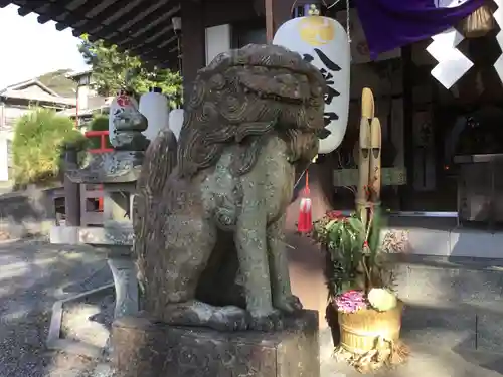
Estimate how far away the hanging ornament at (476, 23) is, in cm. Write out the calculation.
Opposite edges: (481, 5), (481, 36)
True size ≈ 26.4 cm
Size in the image = 36 - 5 = 31 px
Focal length ≈ 490 px
Distance from the camera = focal length × true size / size in the image = 490 × 26.4 / 31 = 417.3 cm
